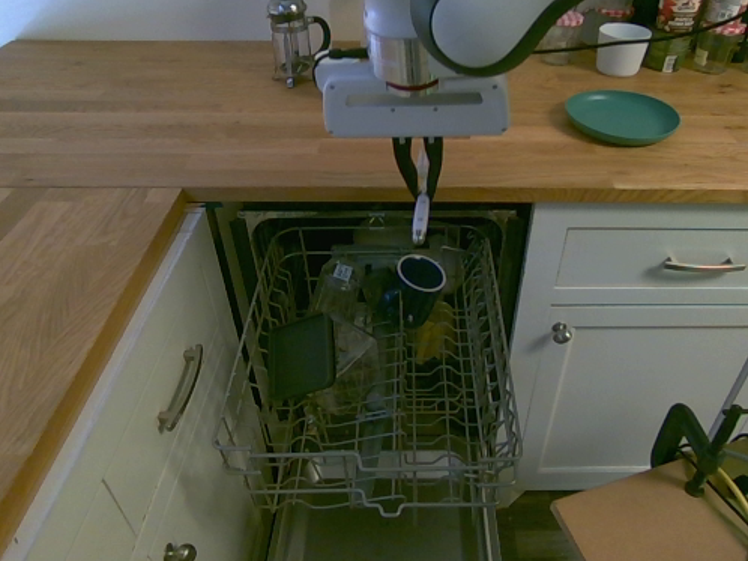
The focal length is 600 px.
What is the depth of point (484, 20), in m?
0.426
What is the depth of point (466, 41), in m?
0.438
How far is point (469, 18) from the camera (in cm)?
42.8
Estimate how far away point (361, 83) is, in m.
0.614
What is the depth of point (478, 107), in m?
0.617
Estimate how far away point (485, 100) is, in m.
0.609
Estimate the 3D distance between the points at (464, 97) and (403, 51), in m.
0.090
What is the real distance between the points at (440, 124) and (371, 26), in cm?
12.9
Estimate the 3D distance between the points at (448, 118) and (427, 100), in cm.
2.9
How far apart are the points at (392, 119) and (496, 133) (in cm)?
11.1
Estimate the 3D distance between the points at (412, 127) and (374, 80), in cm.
6.5
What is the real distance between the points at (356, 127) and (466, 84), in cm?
13.2
